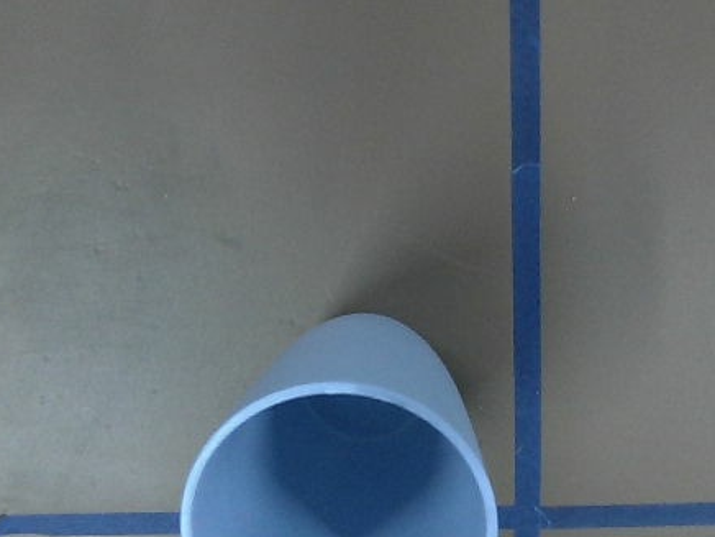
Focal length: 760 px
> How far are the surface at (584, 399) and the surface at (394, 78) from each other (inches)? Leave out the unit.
5.4
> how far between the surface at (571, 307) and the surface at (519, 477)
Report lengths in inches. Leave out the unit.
2.8
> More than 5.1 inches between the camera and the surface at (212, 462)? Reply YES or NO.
YES
